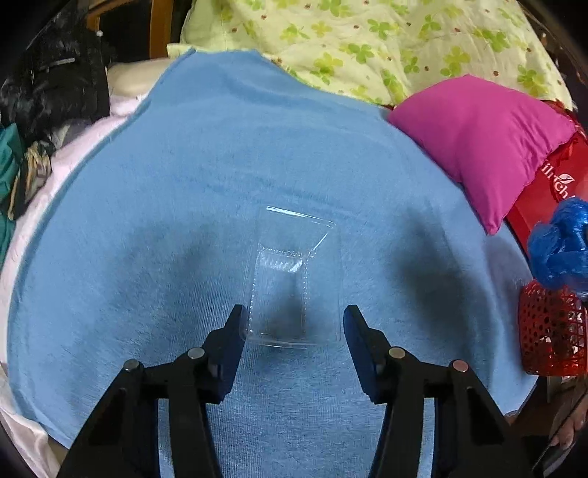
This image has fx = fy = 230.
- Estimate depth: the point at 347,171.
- 27.5 centimeters
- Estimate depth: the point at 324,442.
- 11.4 centimeters
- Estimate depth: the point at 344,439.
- 11.7 centimeters
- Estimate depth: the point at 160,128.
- 27.9 centimeters
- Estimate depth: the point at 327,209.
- 23.1 centimeters
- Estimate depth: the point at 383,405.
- 13.4 centimeters
